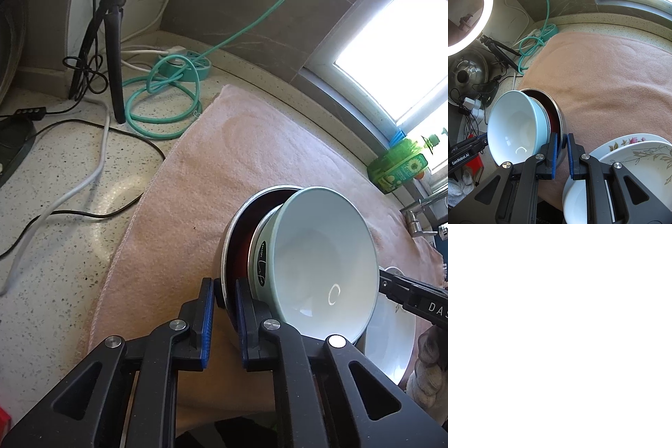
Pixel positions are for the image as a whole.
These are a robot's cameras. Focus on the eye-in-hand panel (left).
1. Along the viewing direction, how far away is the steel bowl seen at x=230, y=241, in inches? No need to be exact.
~5 in.
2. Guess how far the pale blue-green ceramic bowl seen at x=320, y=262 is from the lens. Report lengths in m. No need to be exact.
~0.14 m.
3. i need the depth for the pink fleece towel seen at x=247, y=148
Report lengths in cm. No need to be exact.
~26 cm.
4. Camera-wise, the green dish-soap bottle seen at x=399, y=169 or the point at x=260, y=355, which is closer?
The point at x=260, y=355.
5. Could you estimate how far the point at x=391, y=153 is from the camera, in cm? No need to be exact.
~40 cm.
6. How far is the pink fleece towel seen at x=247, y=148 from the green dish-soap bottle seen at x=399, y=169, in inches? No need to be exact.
~17 in.
